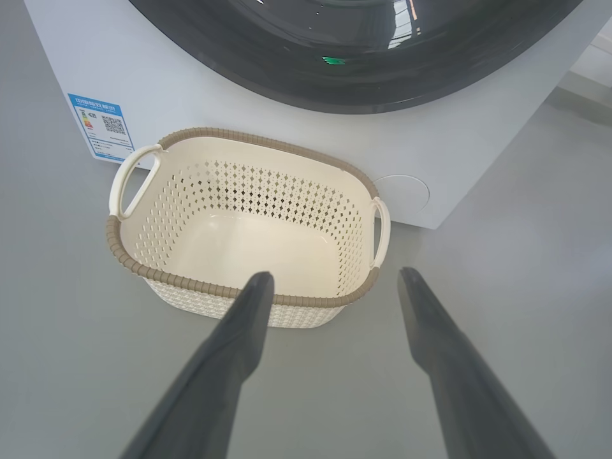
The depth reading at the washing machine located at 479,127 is 35.9 cm.
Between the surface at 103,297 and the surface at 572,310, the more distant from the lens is the surface at 572,310.
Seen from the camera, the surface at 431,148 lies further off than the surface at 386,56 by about 11.7 cm.
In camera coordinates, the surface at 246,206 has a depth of 48.8 cm.
